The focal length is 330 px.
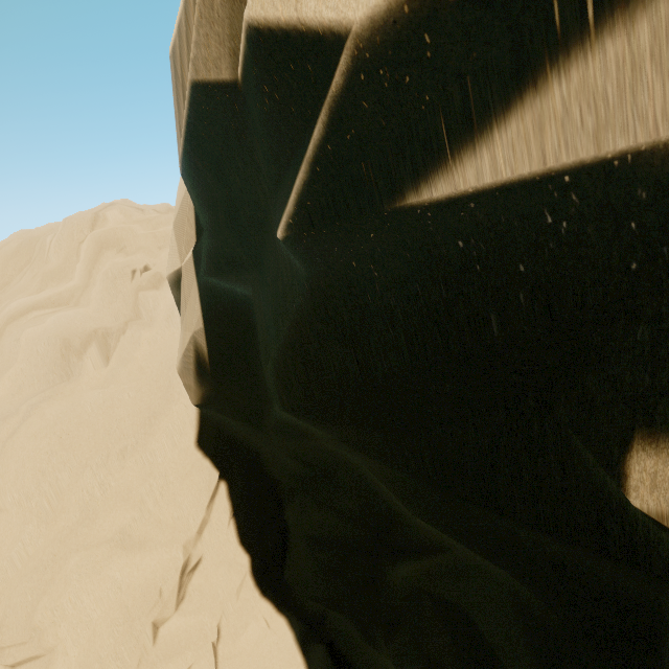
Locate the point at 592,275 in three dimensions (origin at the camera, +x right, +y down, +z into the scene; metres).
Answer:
(0.67, -0.15, 0.87)

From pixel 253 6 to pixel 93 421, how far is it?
325 inches

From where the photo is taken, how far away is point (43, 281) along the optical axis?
954 cm

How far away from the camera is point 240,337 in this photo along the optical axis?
4.21 meters

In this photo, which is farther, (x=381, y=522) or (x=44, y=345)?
(x=44, y=345)

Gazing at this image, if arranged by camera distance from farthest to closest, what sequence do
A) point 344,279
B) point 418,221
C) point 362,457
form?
point 362,457
point 344,279
point 418,221

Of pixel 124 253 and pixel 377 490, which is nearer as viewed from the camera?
pixel 377 490

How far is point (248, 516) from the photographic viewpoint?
8664mm

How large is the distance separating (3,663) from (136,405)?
4676 mm

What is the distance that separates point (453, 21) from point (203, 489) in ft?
28.0

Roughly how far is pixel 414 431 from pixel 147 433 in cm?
739

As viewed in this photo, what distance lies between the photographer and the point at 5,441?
22.3 feet

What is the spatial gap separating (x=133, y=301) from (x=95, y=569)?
5.88 m

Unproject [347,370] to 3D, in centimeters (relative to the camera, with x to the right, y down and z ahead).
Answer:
(7, 19, 173)

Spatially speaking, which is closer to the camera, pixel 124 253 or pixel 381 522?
pixel 381 522

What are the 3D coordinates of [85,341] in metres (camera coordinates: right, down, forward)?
(-5.94, 0.16, 7.97)

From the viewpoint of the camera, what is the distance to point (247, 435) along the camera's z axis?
24.8 ft

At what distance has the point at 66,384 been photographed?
25.1ft

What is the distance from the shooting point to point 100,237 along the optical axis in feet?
31.1

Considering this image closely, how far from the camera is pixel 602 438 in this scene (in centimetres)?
97

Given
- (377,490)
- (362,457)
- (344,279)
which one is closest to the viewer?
(344,279)

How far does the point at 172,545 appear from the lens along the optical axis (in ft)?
22.6

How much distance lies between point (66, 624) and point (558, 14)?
938 cm
